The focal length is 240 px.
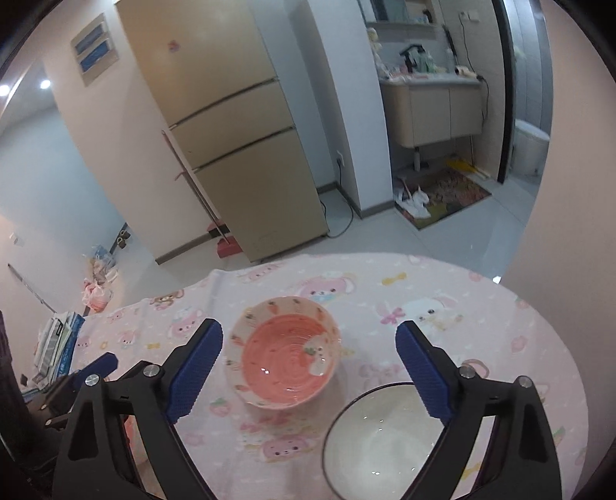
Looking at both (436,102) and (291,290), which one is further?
(436,102)

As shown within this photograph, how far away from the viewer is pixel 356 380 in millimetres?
225

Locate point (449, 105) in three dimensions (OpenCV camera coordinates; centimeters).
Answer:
(85.3, -90.8, 100.9)

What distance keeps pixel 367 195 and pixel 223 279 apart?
1196mm

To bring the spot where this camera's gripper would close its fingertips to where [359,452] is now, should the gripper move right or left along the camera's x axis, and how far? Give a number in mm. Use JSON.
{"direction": "right", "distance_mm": 44}

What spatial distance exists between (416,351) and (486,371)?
19.6 centimetres

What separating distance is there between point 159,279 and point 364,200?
167.9 centimetres

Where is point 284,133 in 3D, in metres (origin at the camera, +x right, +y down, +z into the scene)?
(-0.098, -0.551, 0.949)

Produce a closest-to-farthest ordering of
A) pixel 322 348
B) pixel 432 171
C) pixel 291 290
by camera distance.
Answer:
pixel 322 348 → pixel 291 290 → pixel 432 171

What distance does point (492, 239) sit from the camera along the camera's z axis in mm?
1077

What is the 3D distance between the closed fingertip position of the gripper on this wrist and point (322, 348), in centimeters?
13.9

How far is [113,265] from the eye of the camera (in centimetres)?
217.0

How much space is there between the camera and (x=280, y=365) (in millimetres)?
253

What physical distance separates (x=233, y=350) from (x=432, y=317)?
0.756 ft

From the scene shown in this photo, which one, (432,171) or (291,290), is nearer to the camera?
(291,290)

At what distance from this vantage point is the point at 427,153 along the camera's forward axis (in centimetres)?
167.0

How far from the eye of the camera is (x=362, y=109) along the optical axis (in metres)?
1.001

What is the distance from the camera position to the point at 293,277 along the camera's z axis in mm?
351

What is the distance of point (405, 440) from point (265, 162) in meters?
1.100

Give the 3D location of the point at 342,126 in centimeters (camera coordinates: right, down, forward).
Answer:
(18.5, -67.7, 108.4)

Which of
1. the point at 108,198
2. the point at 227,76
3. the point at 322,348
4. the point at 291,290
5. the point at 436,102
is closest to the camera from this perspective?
the point at 322,348

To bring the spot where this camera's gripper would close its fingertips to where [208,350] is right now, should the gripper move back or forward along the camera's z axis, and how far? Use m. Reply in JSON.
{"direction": "back", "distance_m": 0.036}

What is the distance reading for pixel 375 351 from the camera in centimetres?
24.2

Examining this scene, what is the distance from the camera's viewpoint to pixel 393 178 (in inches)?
66.59

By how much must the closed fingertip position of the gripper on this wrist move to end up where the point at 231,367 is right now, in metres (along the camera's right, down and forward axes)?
(-0.079, 0.078, 0.087)

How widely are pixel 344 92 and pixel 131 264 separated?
250.1 cm

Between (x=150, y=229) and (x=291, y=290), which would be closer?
(x=291, y=290)
